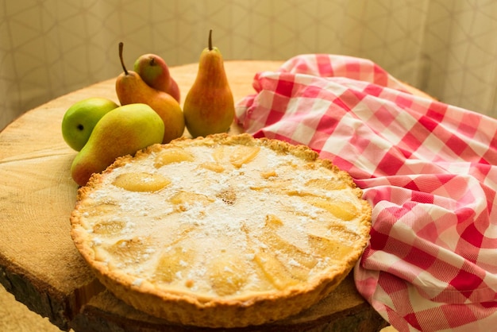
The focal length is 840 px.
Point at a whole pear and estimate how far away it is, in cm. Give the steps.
Position in the image: (209, 96)
Opposite edges: (206, 135), (211, 30)
Size in pixels = √((211 - 206)² + (135 - 30)²) = 105 px
True size ≈ 11.9 cm
Depth = focal length · true size / size in pixels = 840 · 11.9 / 105 = 95.2 cm
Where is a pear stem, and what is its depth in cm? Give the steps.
Position in the image: (121, 57)
Opposite edges: (120, 42), (125, 74)
Size in pixels = √((125 - 120)² + (74 - 42)²) = 32 px
True size ≈ 3.5 cm
Depth = focal length · true size / size in pixels = 840 · 3.5 / 32 = 91.9 cm
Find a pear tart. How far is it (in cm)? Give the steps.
Position in the image: (221, 229)
Opposite edges: (73, 229), (368, 227)
Size in pixels = √((368 - 73)² + (229 - 227)²) = 295 px
True size ≈ 26.8 cm
Depth = focal length · true size / size in pixels = 840 · 26.8 / 295 = 76.3 cm
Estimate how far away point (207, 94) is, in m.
0.947
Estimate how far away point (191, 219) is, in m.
0.766
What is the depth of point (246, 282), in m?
0.710
